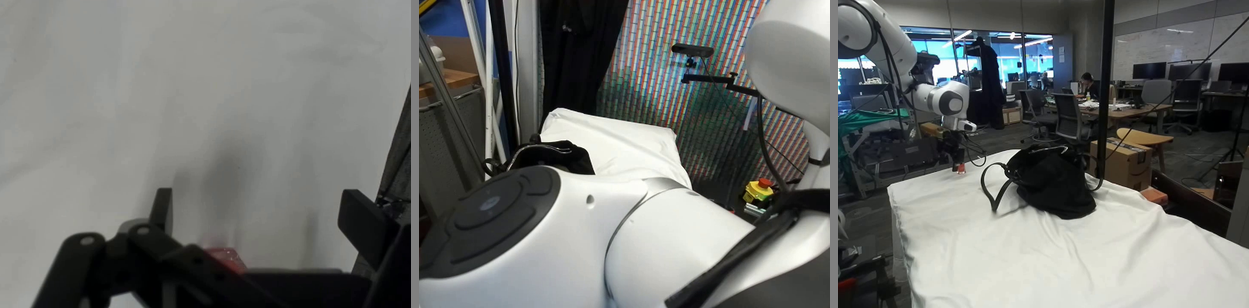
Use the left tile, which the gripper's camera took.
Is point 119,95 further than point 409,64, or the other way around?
point 409,64

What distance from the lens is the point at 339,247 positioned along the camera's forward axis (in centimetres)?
22.0

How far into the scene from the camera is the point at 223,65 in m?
0.195

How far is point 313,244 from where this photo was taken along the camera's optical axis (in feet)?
0.709

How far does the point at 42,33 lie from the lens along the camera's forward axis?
0.584 ft

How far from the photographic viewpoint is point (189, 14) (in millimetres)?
189

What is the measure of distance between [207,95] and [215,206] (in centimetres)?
7.1

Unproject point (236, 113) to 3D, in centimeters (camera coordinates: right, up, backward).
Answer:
(2.0, 2.5, -19.9)

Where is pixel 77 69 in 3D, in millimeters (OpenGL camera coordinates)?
(-75, 49, -182)

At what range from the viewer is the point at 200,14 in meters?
0.190

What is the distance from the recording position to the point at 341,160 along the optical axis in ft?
0.700

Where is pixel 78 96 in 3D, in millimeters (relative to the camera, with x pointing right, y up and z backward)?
(-75, 34, -184)

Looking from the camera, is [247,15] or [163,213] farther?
[247,15]

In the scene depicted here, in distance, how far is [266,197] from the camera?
20.7cm

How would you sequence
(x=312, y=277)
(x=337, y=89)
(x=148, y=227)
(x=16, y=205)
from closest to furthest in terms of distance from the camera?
(x=312, y=277), (x=148, y=227), (x=16, y=205), (x=337, y=89)

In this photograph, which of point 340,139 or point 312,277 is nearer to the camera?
point 312,277

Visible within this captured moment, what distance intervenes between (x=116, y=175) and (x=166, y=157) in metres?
0.033

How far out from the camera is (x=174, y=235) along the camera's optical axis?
19.9cm

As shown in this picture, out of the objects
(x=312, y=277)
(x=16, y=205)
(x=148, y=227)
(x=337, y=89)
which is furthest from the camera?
(x=337, y=89)

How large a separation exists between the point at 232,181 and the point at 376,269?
0.094 m

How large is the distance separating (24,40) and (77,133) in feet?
0.195

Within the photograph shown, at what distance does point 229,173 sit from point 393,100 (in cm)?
12.3
